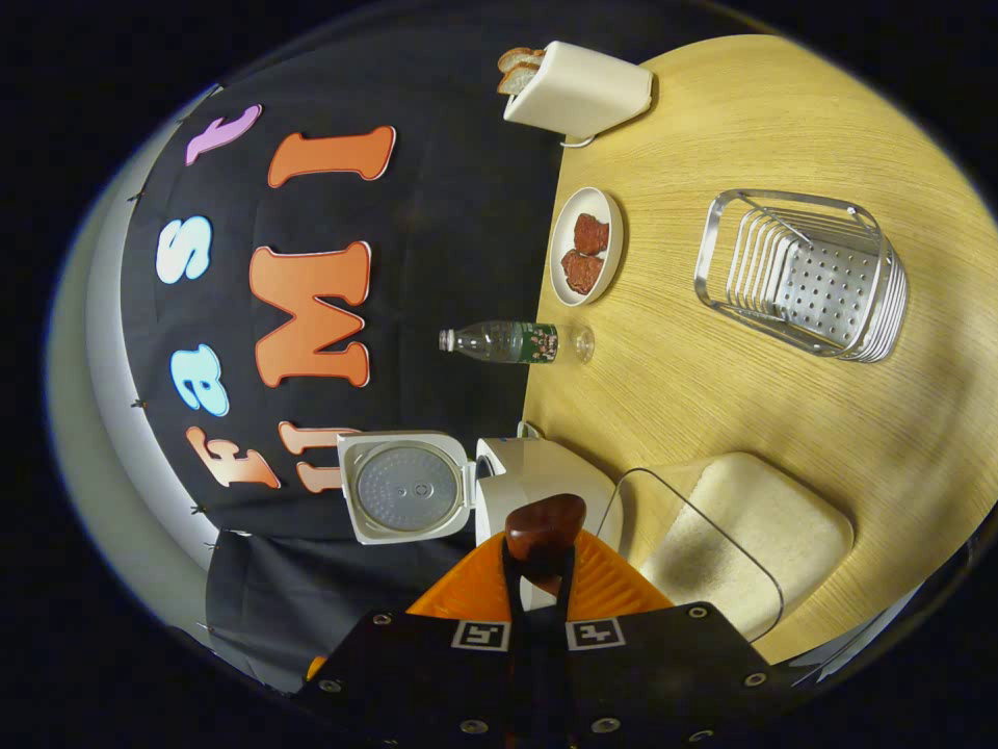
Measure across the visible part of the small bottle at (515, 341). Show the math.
True span ≈ 21.6 cm
Edges: (439, 339), (592, 344)
Apparent span = √((592 - 439)² + (344 - 339)²) = 153 px
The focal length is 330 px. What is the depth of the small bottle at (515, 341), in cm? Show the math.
Depth = focal length · true span / apparent span = 330 · 21.6 / 153 = 46.6 cm
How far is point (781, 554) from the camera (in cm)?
14.5
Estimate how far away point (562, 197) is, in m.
0.56
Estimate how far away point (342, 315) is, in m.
0.63
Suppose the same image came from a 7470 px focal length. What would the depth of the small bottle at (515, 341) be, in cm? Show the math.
Depth = focal length · true span / apparent span = 7470 · 21.6 / 153 = 1054.6 cm
